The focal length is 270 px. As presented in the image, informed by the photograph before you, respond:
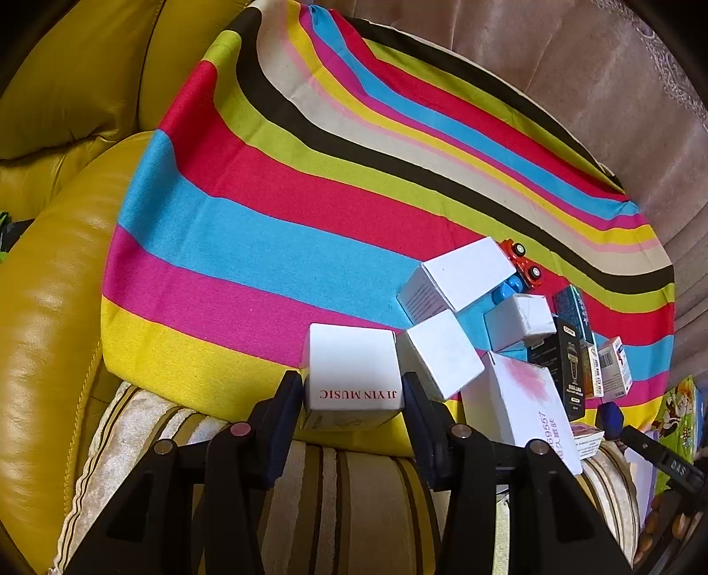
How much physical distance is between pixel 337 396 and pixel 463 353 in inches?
2.73

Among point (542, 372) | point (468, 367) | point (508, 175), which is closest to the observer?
point (468, 367)

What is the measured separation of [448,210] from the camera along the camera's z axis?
259mm

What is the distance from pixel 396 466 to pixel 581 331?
0.738 feet

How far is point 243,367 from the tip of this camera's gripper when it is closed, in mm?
61

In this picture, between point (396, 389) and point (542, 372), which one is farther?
point (542, 372)

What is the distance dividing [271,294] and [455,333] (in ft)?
0.367

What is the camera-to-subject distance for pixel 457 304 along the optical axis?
15.0cm

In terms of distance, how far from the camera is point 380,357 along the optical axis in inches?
4.70

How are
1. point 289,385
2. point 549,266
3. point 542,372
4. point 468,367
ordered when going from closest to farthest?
point 289,385 < point 468,367 < point 542,372 < point 549,266

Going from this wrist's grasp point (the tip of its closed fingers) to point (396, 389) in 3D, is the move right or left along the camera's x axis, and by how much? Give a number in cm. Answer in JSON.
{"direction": "right", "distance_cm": 2.0}

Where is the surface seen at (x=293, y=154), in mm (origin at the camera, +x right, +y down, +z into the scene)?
(-53, -145, 228)

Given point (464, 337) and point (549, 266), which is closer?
point (464, 337)

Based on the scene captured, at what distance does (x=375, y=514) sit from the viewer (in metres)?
0.094

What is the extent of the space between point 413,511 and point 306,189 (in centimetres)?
23.8

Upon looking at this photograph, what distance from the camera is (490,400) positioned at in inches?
5.30

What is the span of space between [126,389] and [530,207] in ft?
1.719

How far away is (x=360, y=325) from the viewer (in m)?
0.174

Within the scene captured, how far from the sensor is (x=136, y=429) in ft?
0.314

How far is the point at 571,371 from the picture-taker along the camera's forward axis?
0.515 ft

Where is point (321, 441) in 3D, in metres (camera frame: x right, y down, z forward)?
(-0.016, 0.075, 0.137)

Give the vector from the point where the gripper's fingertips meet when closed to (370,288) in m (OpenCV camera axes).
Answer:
(0.015, -0.047, 0.059)

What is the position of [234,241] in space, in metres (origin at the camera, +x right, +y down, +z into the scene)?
(-0.080, -0.045, 0.175)

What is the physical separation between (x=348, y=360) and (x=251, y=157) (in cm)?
19.6

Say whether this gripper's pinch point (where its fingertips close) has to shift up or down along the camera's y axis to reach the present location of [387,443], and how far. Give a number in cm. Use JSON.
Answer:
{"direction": "down", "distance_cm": 4.6}

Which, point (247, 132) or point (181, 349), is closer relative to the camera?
point (181, 349)

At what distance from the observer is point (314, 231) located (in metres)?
0.199
